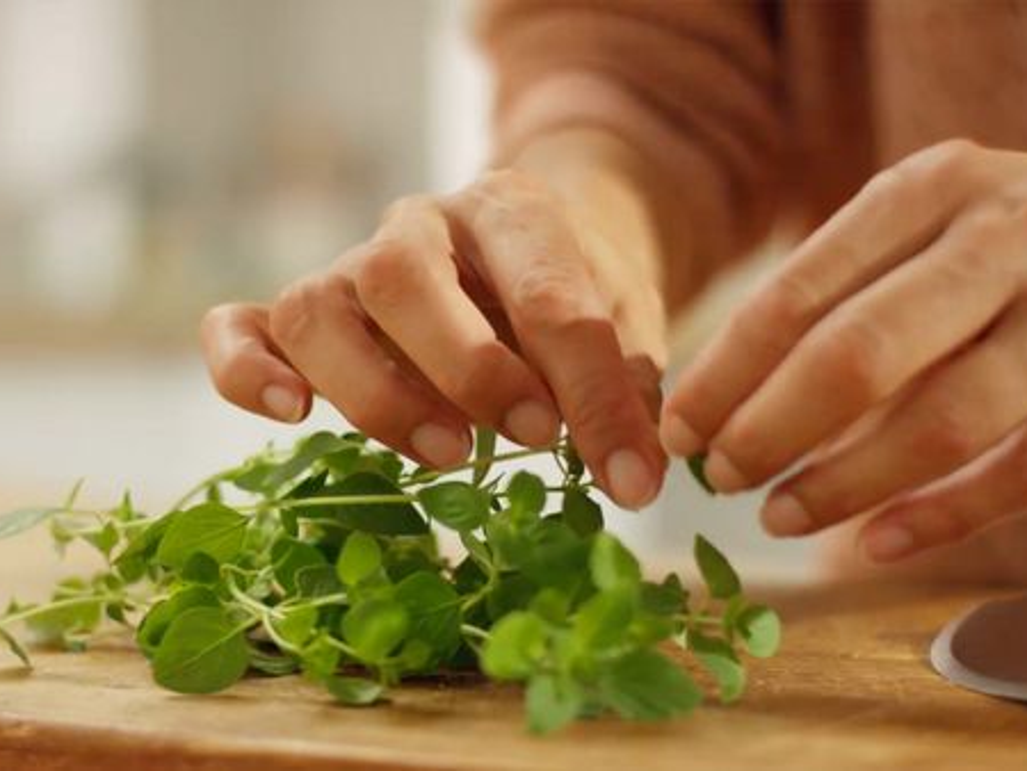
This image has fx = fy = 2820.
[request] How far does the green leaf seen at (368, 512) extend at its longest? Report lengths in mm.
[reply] 24
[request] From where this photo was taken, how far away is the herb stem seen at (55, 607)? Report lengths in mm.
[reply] 563
